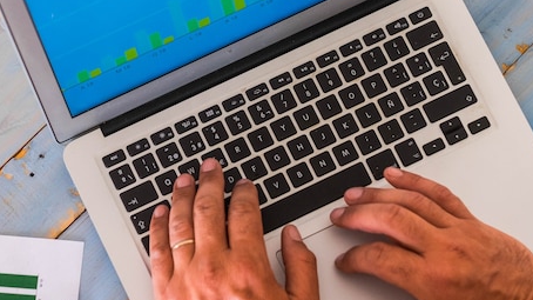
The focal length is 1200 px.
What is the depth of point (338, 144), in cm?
89.3
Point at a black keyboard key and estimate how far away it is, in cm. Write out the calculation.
Location: (314, 197)
Opposite edges: (263, 222), (365, 171)
Apparent span = sqrt((365 - 263)^2 + (222 - 171)^2) = 114 px
Real span: about 8.5 cm
Depth = focal length * real span / apparent span = 1200 * 8.5 / 114 = 89.5 cm
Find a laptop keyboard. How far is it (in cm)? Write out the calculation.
Location: (314, 125)
Opposite edges: (116, 188), (465, 79)
Apparent span = sqrt((465 - 116)^2 + (188 - 79)^2) = 366 px
Real span: about 27.2 cm
Depth = focal length * real span / apparent span = 1200 * 27.2 / 366 = 89.2 cm
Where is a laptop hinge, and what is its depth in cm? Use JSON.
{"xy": [255, 59], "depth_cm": 90.7}
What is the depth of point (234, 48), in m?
0.895
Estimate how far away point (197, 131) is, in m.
0.894
